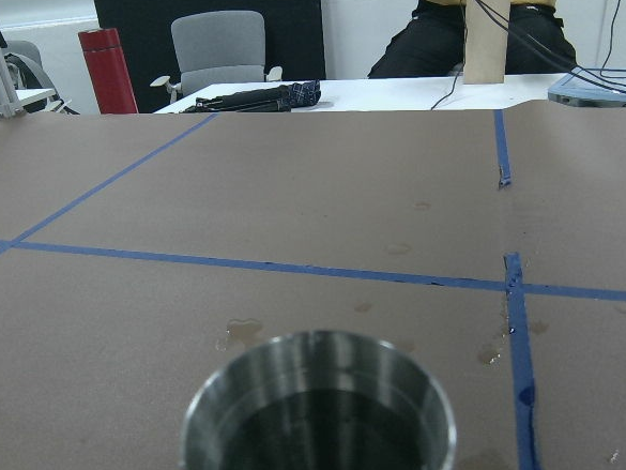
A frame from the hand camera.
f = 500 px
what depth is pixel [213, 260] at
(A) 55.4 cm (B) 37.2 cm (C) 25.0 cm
(B) 37.2 cm

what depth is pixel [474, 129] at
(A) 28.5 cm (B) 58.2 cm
(B) 58.2 cm

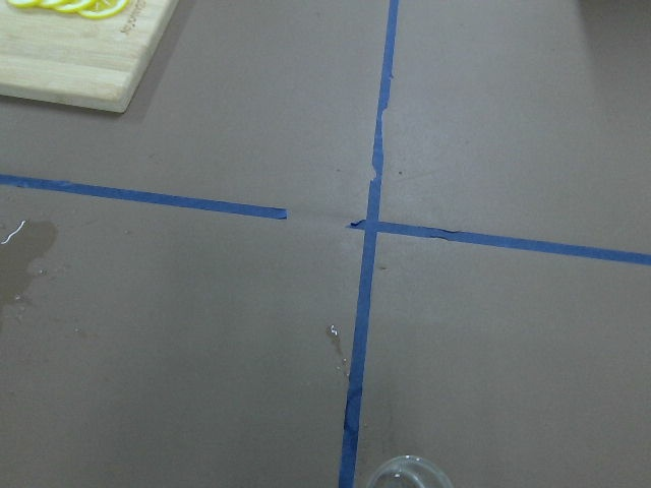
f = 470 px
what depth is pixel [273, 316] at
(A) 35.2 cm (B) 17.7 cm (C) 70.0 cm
(A) 35.2 cm

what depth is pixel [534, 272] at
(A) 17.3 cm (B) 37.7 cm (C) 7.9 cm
(B) 37.7 cm

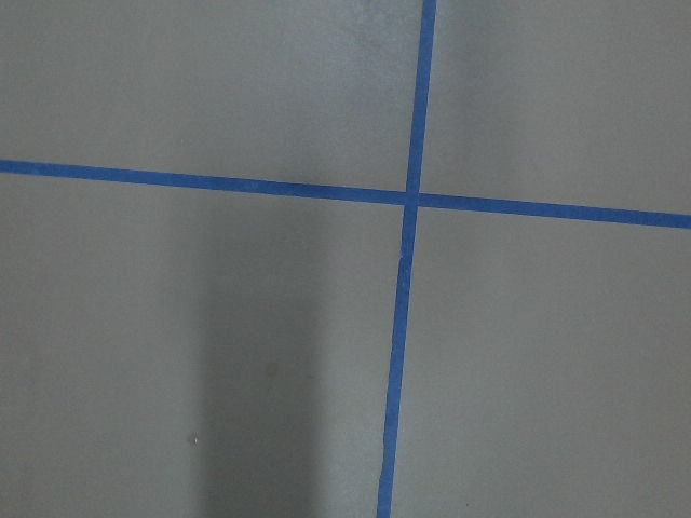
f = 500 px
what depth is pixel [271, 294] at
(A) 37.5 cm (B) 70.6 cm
(A) 37.5 cm

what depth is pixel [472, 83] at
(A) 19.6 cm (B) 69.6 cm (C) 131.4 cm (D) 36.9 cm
(D) 36.9 cm

